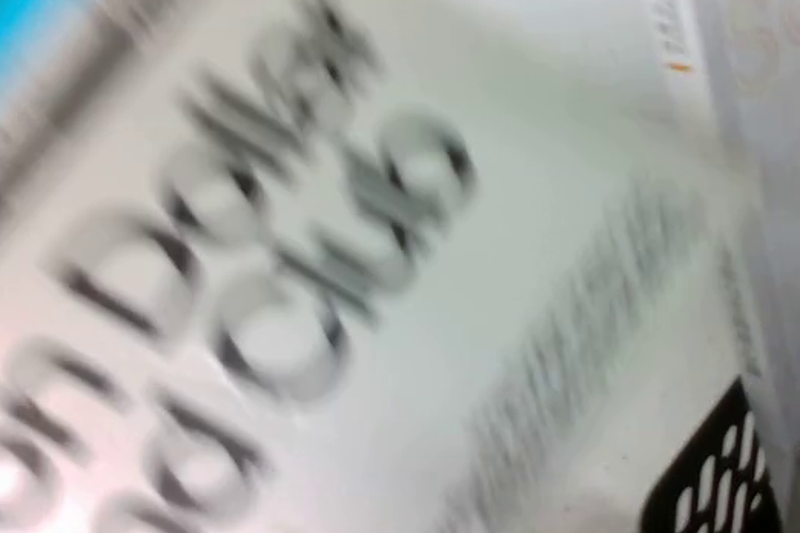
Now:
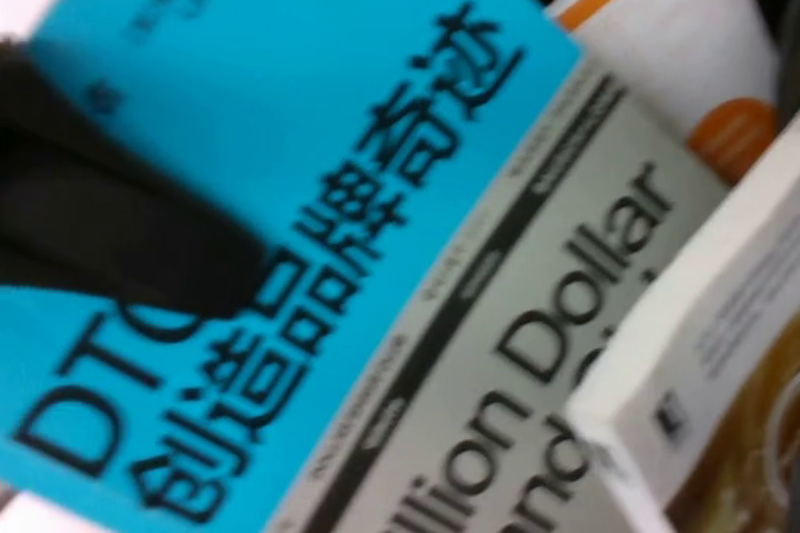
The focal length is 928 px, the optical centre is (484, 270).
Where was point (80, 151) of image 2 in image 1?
out of view
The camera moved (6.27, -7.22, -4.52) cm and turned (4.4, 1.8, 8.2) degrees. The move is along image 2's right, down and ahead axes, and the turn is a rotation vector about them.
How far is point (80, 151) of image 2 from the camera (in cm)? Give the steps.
Match in image 1: out of view, so can't triangulate
Depth ≈ 19.7 cm
